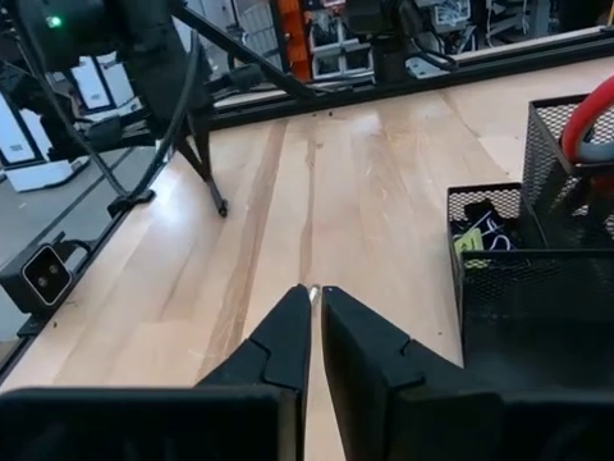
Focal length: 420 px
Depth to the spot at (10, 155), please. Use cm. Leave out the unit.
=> 290.0
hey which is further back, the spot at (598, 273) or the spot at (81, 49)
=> spot at (81, 49)
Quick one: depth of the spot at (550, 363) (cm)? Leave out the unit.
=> 23.5
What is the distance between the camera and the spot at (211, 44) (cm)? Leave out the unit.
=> 63.7
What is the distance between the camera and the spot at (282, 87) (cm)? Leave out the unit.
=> 67.0
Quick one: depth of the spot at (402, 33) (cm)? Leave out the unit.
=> 62.0
